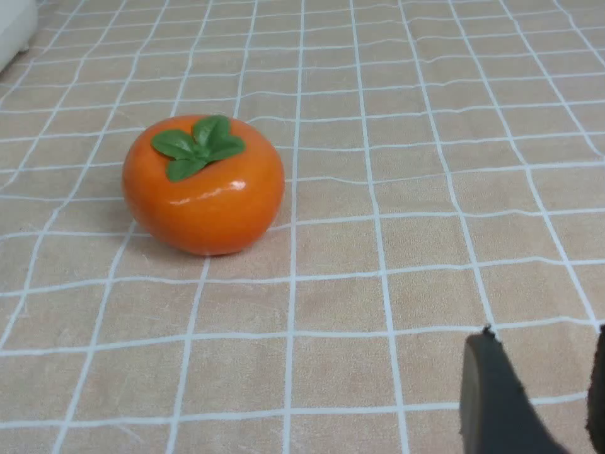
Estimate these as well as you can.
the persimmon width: 8.3 centimetres
